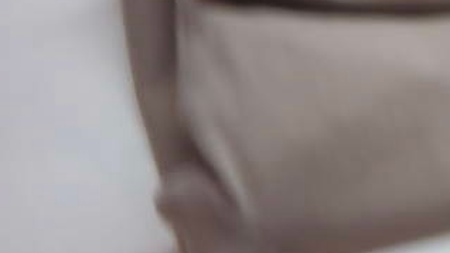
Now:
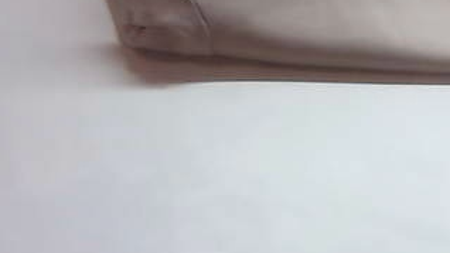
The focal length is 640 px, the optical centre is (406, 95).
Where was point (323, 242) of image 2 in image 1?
out of view
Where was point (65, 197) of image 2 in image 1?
out of view
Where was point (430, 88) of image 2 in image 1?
out of view
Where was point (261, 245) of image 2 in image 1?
out of view
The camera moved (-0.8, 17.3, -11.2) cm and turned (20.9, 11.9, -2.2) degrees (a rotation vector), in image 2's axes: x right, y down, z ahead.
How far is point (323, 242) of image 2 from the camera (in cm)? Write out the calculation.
Same point in image 1: out of view, so can't triangulate
Estimated depth ~ 27.0 cm
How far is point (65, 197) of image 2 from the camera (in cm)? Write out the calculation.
Same point in image 1: out of view, so can't triangulate
Estimated depth ~ 24.4 cm
